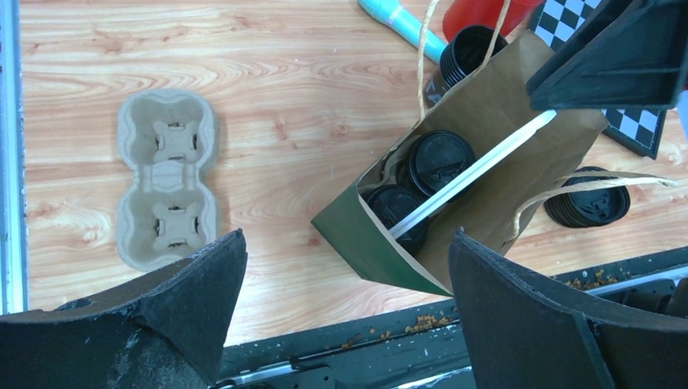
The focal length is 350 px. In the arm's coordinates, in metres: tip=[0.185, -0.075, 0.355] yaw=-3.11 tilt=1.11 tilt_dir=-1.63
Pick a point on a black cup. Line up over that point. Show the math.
Black cup: pixel (479, 32)
Going straight down, the gripper lands at: (299, 261)
Offset right in the image ≈ 0.221 m
Offset up in the image ≈ 0.305 m
Image right, in the arm's axes = (cos(yaw), sin(yaw)) = (cos(-3.11), sin(-3.11)) = (-1.000, -0.032)
Image up, in the arm's axes = (-sin(yaw), cos(yaw)) = (0.032, -1.000)
Move = offset right × image right + offset up × image up = 0.221 × (-1.000, -0.032) + 0.305 × (0.032, -1.000) = (-0.211, -0.312) m
Goal = tip + move = (0.185, -0.075) + (-0.211, -0.312) = (-0.026, -0.387) m
Length of the move = √((-0.211)² + (-0.312)²) = 0.377 m
Lined up before the move (within 0.02 m)? 0.377 ≥ 0.02, so no
